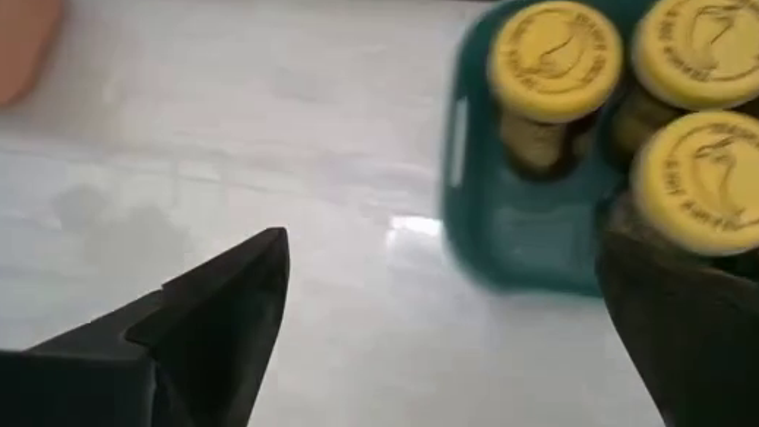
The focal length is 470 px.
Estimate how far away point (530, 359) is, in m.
0.255
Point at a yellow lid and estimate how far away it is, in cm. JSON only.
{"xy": [556, 60], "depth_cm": 18.7}
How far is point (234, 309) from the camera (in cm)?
7.7
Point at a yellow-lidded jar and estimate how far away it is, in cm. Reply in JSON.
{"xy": [711, 41], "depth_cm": 17.3}
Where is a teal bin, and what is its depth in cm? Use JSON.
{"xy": [519, 223], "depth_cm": 27.6}
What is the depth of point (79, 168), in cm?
36.1
